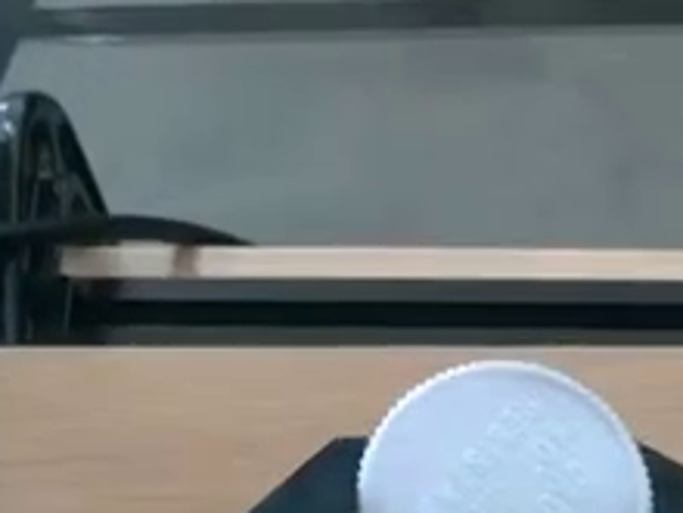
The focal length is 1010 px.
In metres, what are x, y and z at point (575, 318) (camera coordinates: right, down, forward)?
(0.048, 0.013, 0.205)

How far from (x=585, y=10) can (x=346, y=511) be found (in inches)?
61.27

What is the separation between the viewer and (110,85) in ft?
5.122

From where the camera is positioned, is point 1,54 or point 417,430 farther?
point 1,54

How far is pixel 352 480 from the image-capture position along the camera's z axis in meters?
0.093

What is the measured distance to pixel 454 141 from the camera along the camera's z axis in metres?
1.404

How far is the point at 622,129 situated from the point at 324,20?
50.7 centimetres

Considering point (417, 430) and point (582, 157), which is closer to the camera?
point (417, 430)

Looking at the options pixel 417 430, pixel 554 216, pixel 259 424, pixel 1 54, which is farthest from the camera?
pixel 1 54

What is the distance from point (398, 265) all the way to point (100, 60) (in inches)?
57.33

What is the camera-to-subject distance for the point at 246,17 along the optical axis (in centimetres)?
162.9

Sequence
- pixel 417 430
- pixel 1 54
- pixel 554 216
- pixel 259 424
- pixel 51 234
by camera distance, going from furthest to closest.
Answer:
pixel 1 54, pixel 554 216, pixel 51 234, pixel 259 424, pixel 417 430

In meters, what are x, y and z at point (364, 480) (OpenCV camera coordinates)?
(0.002, 0.020, 0.089)

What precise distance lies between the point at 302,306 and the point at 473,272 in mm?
40

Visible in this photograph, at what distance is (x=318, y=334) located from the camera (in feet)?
0.692

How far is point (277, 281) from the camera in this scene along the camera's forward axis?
224 millimetres

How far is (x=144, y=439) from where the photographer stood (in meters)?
0.174

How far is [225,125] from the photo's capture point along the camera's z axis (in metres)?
1.475

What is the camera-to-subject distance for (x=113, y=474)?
17.1 cm

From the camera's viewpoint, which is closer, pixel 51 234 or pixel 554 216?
pixel 51 234

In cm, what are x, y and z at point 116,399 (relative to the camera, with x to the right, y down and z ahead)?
(-4.0, 2.6, 18.0)

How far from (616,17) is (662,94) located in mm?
177

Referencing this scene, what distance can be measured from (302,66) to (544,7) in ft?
1.264
